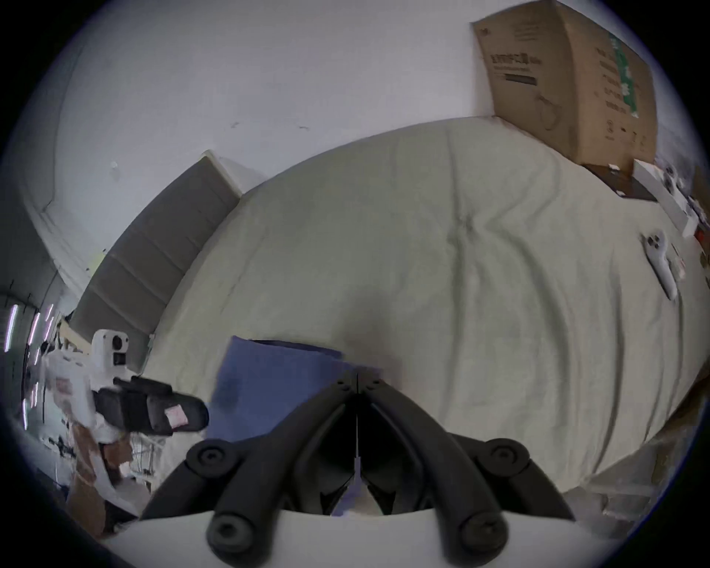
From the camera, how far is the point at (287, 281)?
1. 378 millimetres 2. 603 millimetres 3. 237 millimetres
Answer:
1. 378 millimetres
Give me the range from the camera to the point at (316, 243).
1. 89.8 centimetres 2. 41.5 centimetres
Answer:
2. 41.5 centimetres
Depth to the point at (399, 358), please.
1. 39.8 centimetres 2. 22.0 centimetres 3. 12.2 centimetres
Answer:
2. 22.0 centimetres
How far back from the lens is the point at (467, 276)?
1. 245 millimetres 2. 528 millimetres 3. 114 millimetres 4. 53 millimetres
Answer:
1. 245 millimetres
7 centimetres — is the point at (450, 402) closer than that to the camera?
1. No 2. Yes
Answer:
1. No
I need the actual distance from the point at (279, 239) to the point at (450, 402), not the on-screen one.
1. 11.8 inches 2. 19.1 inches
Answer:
2. 19.1 inches
